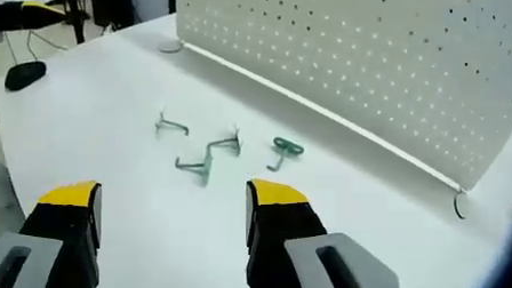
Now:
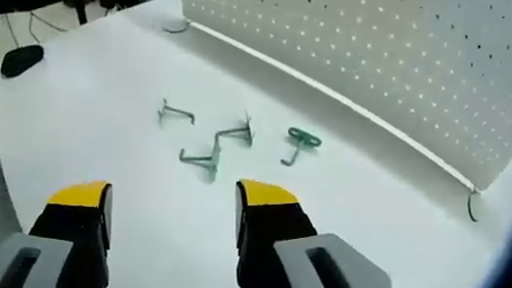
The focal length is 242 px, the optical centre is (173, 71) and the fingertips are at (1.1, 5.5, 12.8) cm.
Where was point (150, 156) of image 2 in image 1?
[147, 163]
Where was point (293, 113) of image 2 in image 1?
[277, 125]
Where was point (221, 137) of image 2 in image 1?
[212, 147]
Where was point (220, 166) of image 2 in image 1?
[212, 172]
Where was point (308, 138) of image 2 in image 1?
[291, 147]
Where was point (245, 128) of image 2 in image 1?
[234, 139]
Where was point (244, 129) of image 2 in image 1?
[233, 140]
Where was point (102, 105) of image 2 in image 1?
[103, 119]
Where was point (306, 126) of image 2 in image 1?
[290, 136]
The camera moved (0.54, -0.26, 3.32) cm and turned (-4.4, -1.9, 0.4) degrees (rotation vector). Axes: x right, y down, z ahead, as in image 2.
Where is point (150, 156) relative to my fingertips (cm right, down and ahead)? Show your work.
Match in image 1: (147, 163)
Lens distortion: too large to triangulate
Depth ≈ 25.6 cm
Right of the camera ≈ -2.5 cm
Down from the camera ≈ 9.4 cm
From the fingertips = (right, down, depth) − fingertips = (-2.5, 9.4, 25.6) − (1.1, 5.5, 12.8) = (-3.6, 3.9, 12.8) cm
Between the fingers? no
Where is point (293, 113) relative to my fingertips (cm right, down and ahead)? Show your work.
Match in image 1: (277, 125)
Lens distortion: too large to triangulate
Depth ≈ 29.2 cm
Right of the camera ≈ 16.0 cm
Down from the camera ≈ 5.6 cm
From the fingertips = (right, down, depth) − fingertips = (16.0, 5.6, 29.2) − (1.1, 5.5, 12.8) = (14.9, 0.1, 16.4) cm
Between the fingers? no
